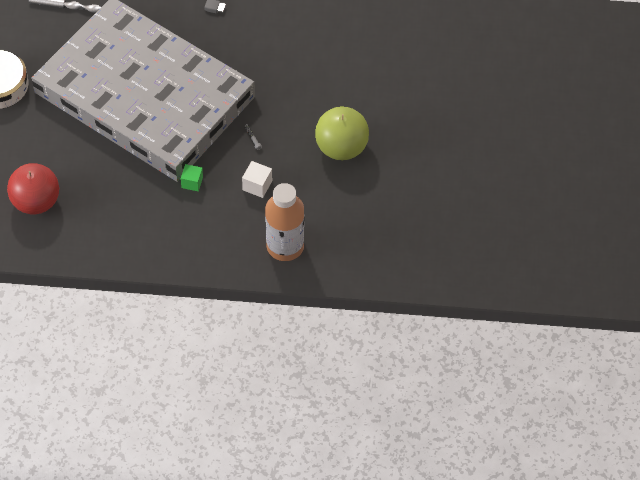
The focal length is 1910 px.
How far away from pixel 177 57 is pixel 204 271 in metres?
0.336

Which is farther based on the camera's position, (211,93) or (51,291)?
(51,291)

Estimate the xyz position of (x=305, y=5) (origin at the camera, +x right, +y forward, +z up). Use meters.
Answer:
(-0.021, 2.817, 0.346)

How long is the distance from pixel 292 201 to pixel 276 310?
0.994 m

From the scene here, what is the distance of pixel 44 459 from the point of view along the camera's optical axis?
330.7 centimetres

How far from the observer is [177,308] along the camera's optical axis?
3.465 meters

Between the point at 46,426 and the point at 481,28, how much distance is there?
110.0cm

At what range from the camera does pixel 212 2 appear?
280.6cm

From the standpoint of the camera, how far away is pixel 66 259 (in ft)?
8.488

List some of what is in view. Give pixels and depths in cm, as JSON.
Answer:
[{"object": "cube", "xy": [257, 179], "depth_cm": 262.0}]

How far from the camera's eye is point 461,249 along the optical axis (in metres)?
2.600

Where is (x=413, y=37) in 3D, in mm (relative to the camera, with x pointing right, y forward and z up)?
(136, 2788, 296)

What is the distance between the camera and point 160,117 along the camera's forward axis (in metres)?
2.664

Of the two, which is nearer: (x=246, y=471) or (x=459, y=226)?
(x=459, y=226)

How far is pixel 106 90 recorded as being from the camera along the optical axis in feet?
8.818

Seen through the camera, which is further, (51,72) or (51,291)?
(51,291)

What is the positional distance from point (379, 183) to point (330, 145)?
0.090 metres

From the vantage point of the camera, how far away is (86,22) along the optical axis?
2.750 metres
